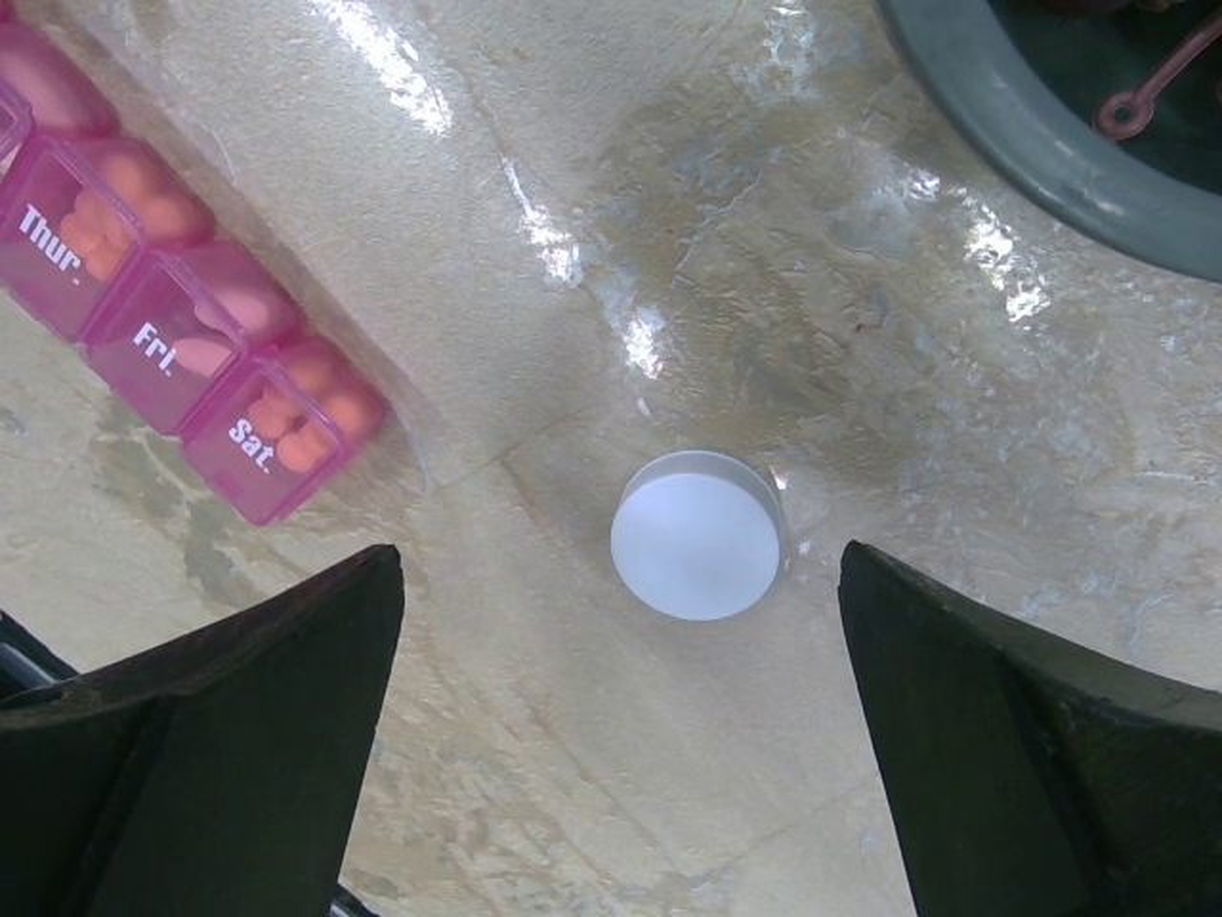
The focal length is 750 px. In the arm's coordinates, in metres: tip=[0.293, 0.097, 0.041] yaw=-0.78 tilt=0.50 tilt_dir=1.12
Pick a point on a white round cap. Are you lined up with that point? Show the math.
White round cap: pixel (699, 533)
Spot straight below the gripper: (636, 511)
Gap right in the image ≈ 0.014 m
Gap up in the image ≈ -0.004 m
Image right, in the arm's axes = (cos(yaw), sin(yaw)) = (cos(-0.78), sin(-0.78)) = (0.711, -0.703)
Image up, in the arm's axes = (-sin(yaw), cos(yaw)) = (0.703, 0.711)
Move = gap right × image right + gap up × image up = 0.014 × (0.711, -0.703) + (-0.004) × (0.703, 0.711) = (0.007, -0.013) m
Goal = tip + move = (0.293, 0.097) + (0.007, -0.013) = (0.300, 0.084) m
Distance to move = √(0.007² + (-0.013)²) = 0.015 m
Lined up (within 0.02 m)? 0.015 < 0.02, so yes
